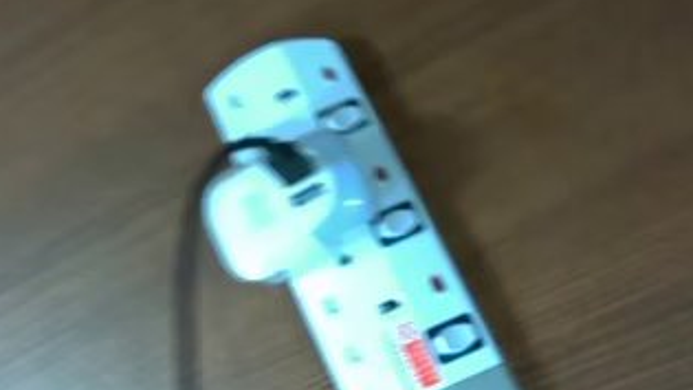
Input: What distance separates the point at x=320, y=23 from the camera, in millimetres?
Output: 366 millimetres, roughly.
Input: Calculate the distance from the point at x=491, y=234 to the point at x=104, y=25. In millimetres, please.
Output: Best guess: 243 millimetres.
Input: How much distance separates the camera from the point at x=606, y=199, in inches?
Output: 12.5 inches.
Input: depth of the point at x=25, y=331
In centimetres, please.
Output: The depth is 37.6 centimetres.
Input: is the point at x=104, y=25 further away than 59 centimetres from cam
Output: no
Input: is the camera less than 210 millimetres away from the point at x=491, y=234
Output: no
